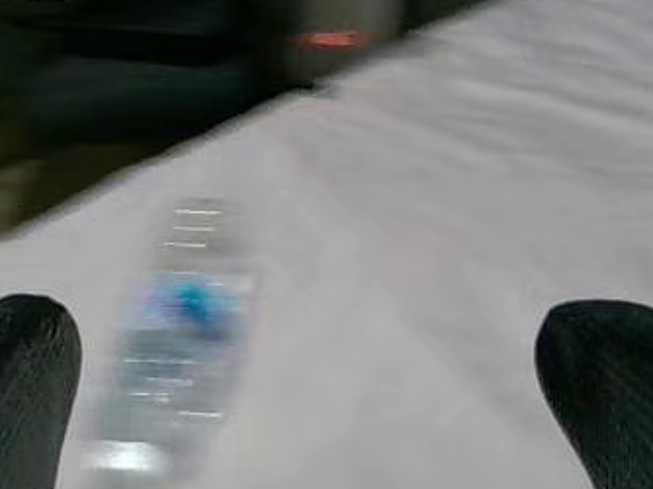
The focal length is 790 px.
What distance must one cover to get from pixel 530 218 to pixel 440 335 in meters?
0.131

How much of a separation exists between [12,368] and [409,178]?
49.2cm

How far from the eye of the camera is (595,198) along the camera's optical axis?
535 mm

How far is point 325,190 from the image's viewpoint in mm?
546

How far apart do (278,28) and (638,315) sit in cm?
76.6

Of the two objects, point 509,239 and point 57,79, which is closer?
point 509,239

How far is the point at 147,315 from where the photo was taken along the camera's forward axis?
0.431 metres

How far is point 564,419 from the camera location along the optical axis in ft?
0.331

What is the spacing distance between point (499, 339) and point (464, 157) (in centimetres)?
19.3

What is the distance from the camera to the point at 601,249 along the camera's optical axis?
1.605ft

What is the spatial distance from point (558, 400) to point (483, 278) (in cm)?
36.8

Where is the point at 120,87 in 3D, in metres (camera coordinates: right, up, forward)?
(-0.232, 0.176, 0.886)

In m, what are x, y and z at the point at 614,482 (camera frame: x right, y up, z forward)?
(0.031, -0.026, 0.088)

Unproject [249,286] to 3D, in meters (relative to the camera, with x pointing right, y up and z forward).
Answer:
(-0.045, -0.025, 0.458)

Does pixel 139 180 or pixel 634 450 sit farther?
pixel 139 180

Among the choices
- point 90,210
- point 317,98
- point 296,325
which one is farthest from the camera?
point 317,98

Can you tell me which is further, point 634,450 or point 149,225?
point 149,225

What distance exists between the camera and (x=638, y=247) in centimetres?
49.1

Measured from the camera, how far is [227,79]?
0.888 meters

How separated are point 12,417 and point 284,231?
0.431 m

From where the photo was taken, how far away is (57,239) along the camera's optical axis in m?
0.504

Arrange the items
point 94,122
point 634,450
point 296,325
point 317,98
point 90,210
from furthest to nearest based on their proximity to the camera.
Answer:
point 94,122
point 317,98
point 90,210
point 296,325
point 634,450

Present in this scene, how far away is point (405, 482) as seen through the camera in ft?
1.144
